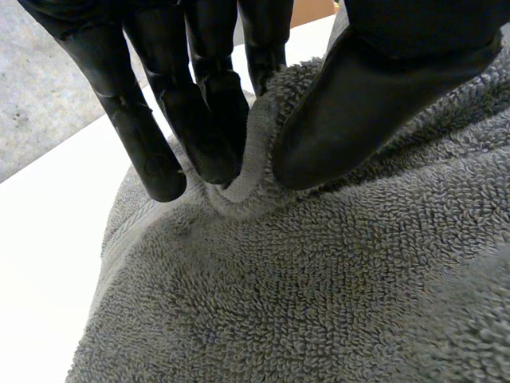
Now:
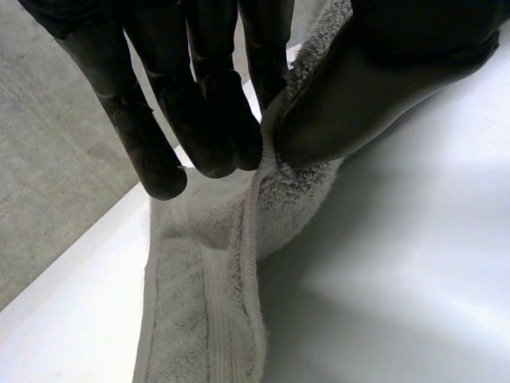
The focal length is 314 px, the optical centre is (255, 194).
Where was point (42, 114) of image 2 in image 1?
out of view
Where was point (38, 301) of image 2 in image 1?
out of view
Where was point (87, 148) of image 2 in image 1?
out of view
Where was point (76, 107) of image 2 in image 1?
out of view
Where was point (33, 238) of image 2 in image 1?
out of view
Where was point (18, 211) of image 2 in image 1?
out of view
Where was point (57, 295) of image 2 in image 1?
out of view
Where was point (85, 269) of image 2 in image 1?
out of view
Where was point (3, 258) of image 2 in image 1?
out of view
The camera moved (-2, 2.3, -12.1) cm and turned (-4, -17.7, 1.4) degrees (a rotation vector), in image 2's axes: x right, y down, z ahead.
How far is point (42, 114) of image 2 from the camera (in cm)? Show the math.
Same point in image 1: out of view, so can't triangulate
Estimated depth ≈ 60.2 cm
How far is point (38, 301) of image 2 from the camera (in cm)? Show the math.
Same point in image 1: out of view, so can't triangulate
Estimated depth ≈ 50.0 cm
